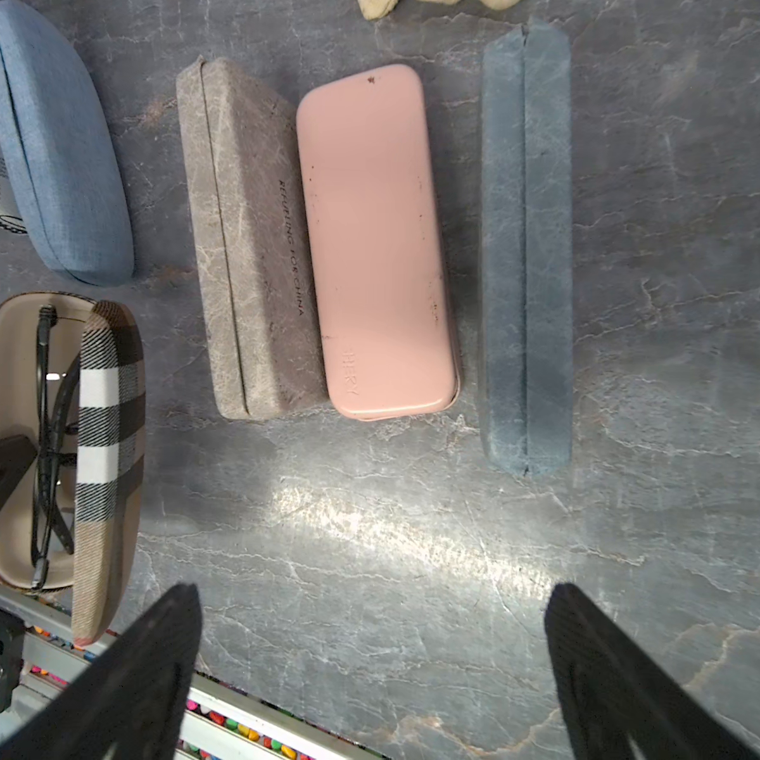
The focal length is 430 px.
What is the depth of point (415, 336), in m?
0.21
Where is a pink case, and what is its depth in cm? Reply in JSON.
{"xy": [363, 130], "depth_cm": 21.4}
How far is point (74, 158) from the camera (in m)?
0.24
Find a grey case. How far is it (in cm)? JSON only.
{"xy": [236, 120], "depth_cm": 19.8}
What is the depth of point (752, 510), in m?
0.20
